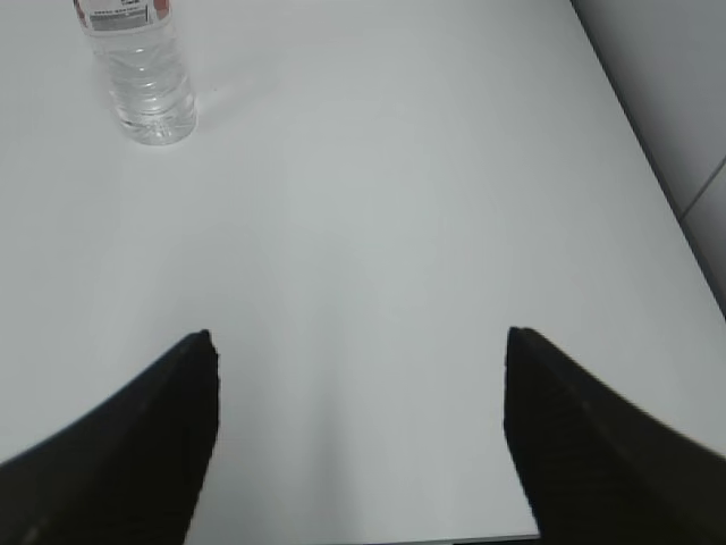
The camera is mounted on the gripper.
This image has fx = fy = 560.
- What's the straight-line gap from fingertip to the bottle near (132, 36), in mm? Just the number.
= 350
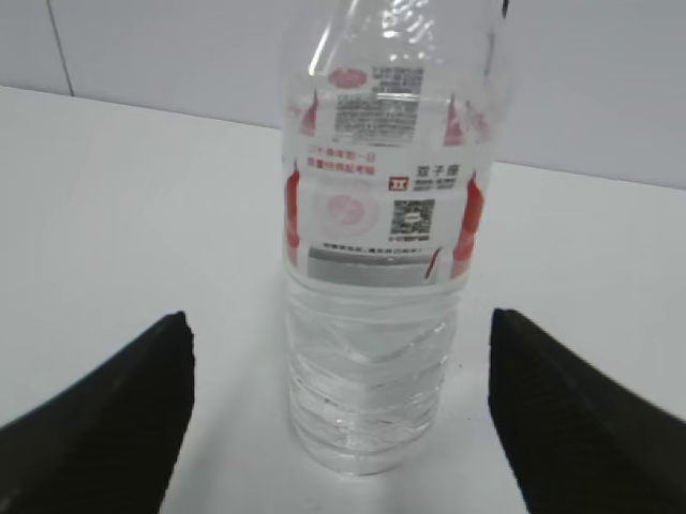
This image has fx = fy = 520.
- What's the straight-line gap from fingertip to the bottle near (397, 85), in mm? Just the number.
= 339
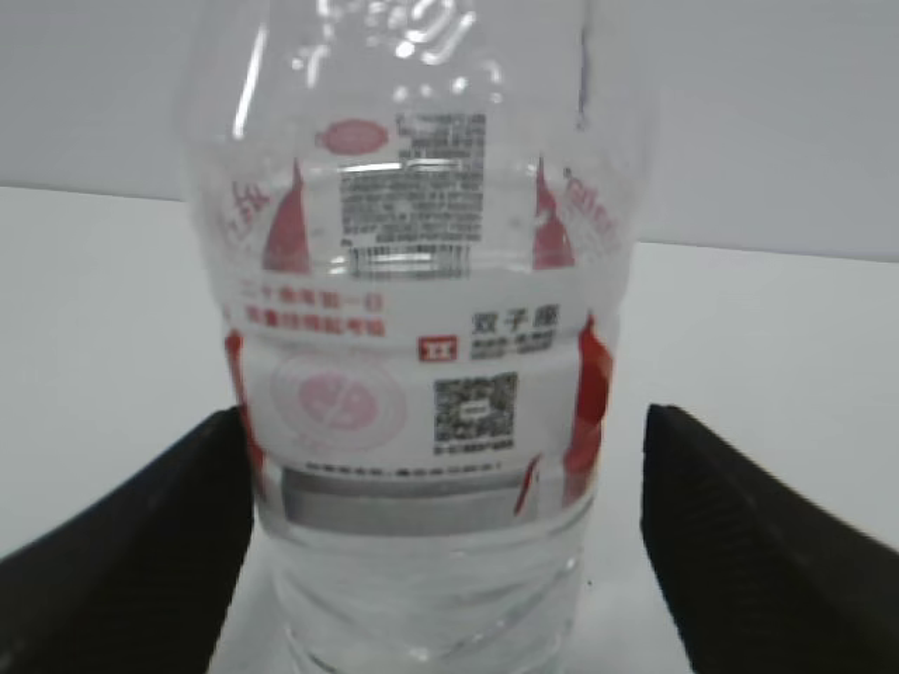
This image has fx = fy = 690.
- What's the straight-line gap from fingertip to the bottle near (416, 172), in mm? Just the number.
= 298
